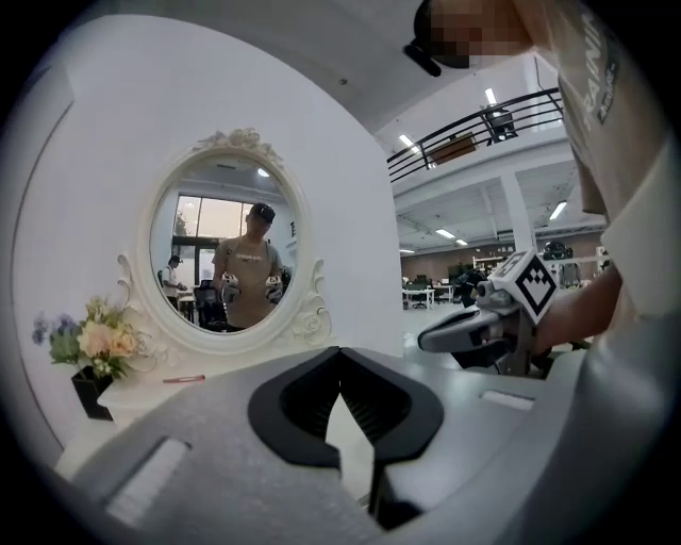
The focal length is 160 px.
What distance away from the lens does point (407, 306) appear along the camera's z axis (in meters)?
5.36

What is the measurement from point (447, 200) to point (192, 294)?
3.71 metres

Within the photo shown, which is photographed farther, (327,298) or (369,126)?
(369,126)

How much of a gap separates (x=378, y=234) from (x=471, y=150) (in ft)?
9.91

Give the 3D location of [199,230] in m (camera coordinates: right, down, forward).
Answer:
(-0.420, -0.117, 0.382)

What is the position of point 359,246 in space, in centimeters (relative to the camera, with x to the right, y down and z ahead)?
(9.0, -11.2, 76.9)

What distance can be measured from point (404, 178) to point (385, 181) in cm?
275.6

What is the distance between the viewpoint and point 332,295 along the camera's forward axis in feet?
2.09

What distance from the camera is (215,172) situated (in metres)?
0.40

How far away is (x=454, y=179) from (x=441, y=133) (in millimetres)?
1168

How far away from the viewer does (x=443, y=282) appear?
4920 millimetres

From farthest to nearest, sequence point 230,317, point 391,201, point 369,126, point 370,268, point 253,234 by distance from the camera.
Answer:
point 369,126 → point 391,201 → point 370,268 → point 253,234 → point 230,317

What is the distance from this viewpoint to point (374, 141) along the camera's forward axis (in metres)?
1.00

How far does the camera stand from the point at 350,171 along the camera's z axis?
780 millimetres

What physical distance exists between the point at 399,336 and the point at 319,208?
905 mm

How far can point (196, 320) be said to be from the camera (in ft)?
1.16

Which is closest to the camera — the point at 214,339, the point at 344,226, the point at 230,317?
the point at 214,339

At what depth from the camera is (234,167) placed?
43.4 centimetres

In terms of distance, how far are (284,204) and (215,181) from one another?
0.823ft

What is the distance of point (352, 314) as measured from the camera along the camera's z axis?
27.64 inches

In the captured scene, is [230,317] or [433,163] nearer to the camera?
[230,317]

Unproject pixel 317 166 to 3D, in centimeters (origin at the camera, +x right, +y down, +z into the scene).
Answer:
(-10.1, -45.4, 63.3)

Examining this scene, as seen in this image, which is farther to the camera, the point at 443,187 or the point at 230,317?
the point at 443,187
